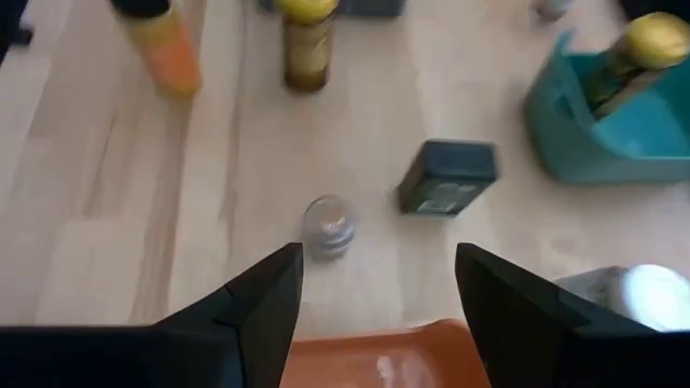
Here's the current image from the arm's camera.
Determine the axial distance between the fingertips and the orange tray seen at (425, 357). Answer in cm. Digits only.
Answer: 11.1
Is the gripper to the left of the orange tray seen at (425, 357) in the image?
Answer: yes
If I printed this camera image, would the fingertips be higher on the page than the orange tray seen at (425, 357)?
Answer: yes
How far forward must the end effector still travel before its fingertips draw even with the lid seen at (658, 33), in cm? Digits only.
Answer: 21.7
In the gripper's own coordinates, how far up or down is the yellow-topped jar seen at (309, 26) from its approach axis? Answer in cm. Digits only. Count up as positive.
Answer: 8.6
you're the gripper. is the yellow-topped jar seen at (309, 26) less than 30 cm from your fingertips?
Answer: yes
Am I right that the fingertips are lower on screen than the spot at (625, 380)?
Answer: no
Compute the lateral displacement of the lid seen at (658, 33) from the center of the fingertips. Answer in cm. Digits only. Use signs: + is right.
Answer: 24.4
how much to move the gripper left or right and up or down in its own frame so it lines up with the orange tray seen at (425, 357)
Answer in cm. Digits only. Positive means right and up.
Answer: [5.0, -15.5]
